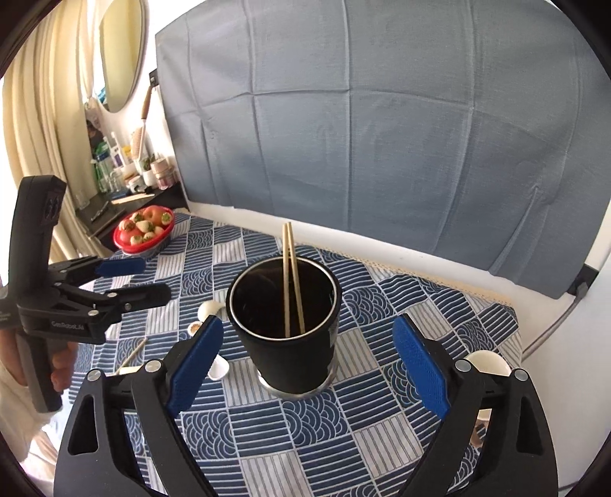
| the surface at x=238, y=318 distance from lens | 0.20 m. |
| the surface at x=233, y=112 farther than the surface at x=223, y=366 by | 0.16 m. |
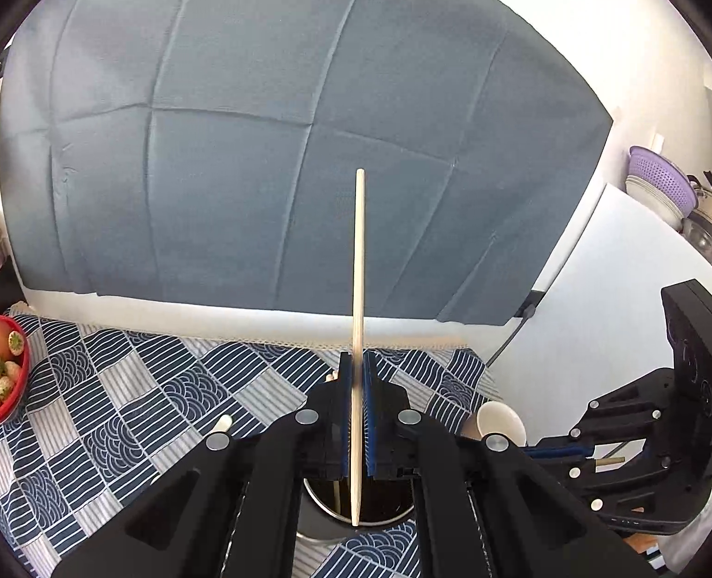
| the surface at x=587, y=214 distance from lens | 0.52 m. |
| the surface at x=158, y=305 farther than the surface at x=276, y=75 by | 0.15 m. |
